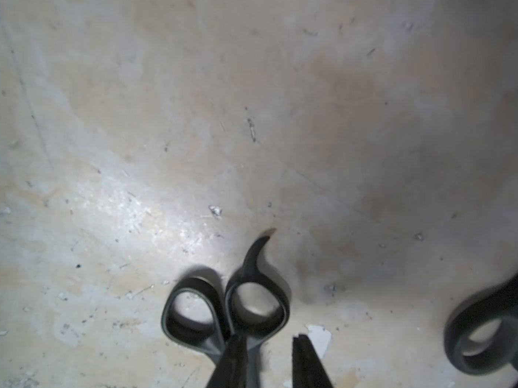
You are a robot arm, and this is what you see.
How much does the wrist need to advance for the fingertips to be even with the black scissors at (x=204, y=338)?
14 mm.
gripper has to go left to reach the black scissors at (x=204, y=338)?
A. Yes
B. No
A.
